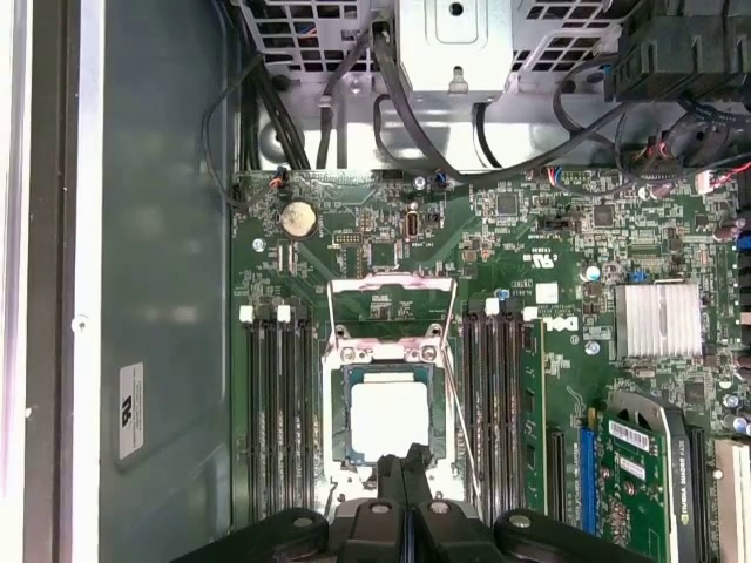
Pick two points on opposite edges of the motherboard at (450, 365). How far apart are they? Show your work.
Physical span ~ 30.2 cm
Opposite edges: (230, 365), (737, 365)
Span in the image = 737 - 230 = 507 px
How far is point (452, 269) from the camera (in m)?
0.275
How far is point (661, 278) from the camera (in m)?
0.277
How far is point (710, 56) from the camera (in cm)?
20.6
